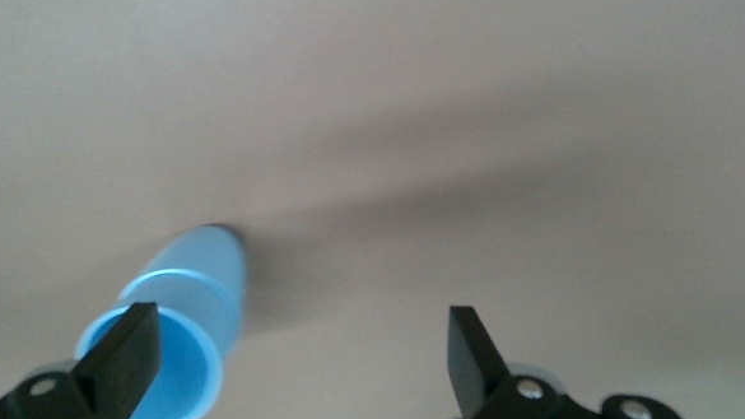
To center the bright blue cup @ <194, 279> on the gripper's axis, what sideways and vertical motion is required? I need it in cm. 8 left / 5 down
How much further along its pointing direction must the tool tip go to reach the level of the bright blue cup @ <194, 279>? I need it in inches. 6
